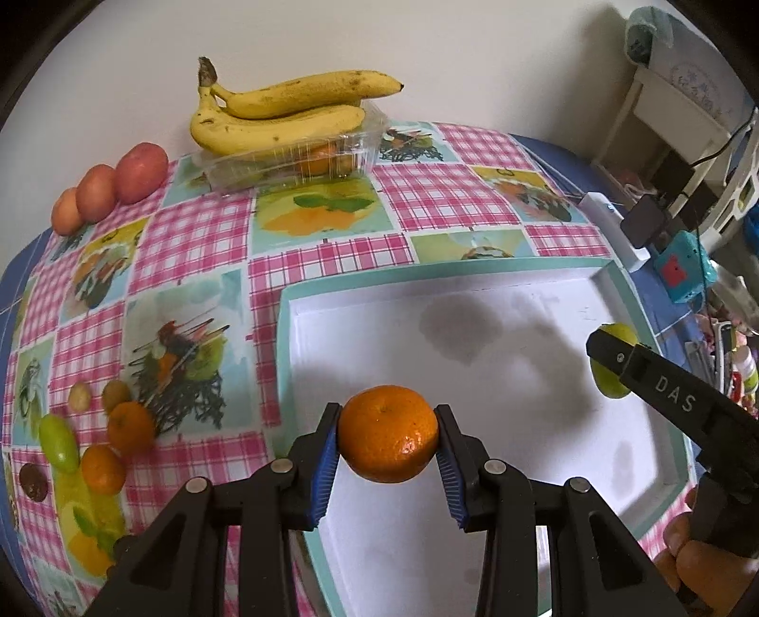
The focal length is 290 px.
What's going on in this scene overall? A black two-jawed gripper is holding a round orange citrus fruit over a white tray, while a second black tool marked "DAS" holds a small green fruit on the right. The table has a pink checked cloth with fruit pictures, and more fruit is scattered on the left. Bananas rest on a clear plastic container at the back.
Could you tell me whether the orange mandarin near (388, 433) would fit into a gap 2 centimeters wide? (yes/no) No.
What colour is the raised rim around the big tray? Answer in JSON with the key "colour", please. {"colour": "teal"}
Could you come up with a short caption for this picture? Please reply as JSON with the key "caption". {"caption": "A gripper holds an orange citrus fruit above a tray on a fruit-strewn table"}
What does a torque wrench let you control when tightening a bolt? The amount of twisting force applied
